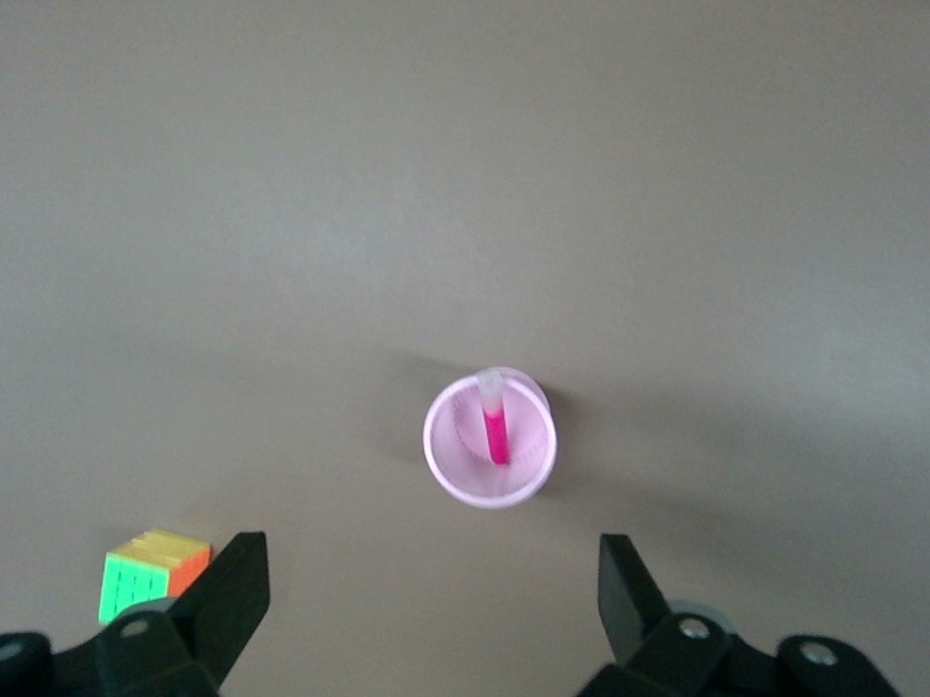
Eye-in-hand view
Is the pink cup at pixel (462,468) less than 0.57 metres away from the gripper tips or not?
yes
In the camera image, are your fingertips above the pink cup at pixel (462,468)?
No.
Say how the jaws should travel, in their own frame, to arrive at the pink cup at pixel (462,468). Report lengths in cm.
The fingertips will meet the pink cup at pixel (462,468) after a gripper-frame move of 0.5 centimetres right, 4.8 centimetres down and 26.4 centimetres forward.
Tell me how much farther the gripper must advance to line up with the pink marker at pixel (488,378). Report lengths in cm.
The pink marker at pixel (488,378) is 20.7 centimetres ahead.
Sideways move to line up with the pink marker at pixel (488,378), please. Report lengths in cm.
Just about 2.3 centimetres right.
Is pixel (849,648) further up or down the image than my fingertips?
In the image, pixel (849,648) appears further down.
